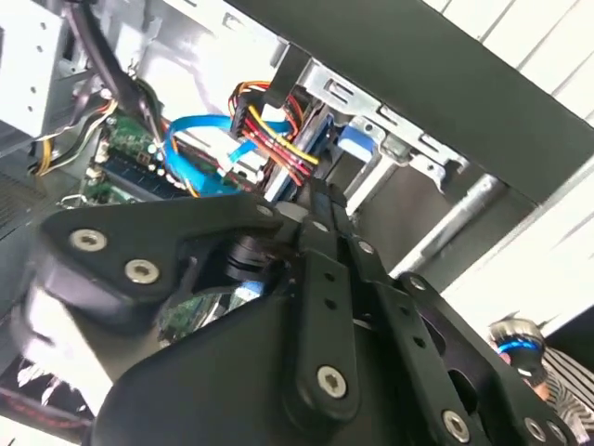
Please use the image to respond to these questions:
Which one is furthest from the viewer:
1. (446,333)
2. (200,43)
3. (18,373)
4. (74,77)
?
(18,373)

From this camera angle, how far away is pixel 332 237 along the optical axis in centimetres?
12.4

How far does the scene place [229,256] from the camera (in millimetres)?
110

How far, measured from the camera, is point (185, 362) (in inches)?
2.56

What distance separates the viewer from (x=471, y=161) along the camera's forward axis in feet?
0.518

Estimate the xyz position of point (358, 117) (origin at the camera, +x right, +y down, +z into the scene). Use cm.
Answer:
(2.8, -4.6, 16.5)

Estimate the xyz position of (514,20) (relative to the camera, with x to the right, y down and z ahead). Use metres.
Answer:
(0.169, -0.154, 0.280)

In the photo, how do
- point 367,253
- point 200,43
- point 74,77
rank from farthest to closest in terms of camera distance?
point 200,43 → point 74,77 → point 367,253

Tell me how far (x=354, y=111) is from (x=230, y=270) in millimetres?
87

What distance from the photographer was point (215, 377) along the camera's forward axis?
0.065 m

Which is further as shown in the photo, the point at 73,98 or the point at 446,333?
the point at 73,98

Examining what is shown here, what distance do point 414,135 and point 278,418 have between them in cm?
12.9

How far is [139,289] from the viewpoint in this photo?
7.0cm

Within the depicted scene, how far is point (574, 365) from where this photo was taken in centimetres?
61.9

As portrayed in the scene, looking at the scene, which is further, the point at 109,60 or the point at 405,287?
the point at 109,60

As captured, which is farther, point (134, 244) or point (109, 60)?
point (109, 60)

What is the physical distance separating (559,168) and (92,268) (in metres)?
0.175

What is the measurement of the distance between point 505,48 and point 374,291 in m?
0.284

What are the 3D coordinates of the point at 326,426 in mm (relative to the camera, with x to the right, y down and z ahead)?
(5, 35, 61)

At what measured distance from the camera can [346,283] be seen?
0.095 m

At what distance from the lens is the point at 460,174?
16.6 cm

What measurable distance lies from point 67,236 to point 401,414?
0.076 metres

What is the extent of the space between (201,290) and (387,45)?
0.109 meters
